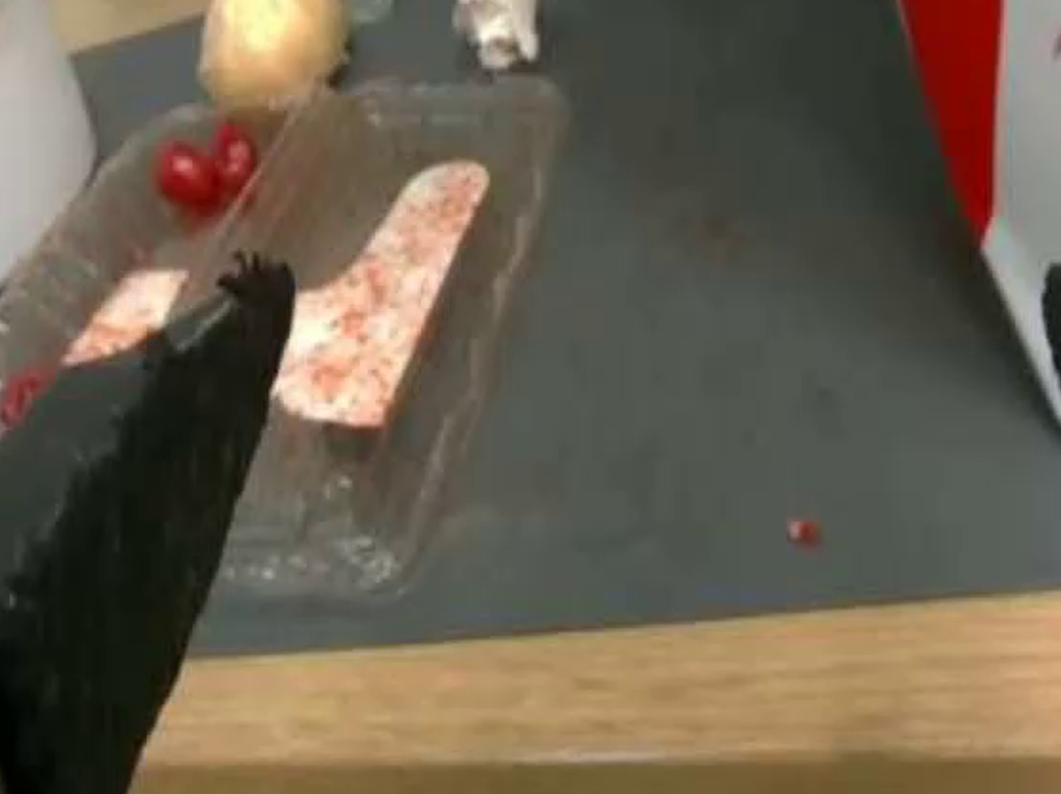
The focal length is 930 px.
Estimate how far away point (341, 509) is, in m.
0.289
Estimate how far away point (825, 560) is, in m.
0.229
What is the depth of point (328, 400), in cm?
31.1
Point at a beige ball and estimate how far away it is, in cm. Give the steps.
Position in the image: (277, 29)
Edges: (204, 27), (344, 40)
Apparent size = √((344 − 204)² + (40 − 27)²) = 141 px
Actual size ≈ 6.9 cm
Depth = focal length × actual size ÷ apparent size = 930 × 6.9 ÷ 141 = 45.5 cm
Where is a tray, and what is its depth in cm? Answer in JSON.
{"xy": [334, 518], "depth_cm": 28.8}
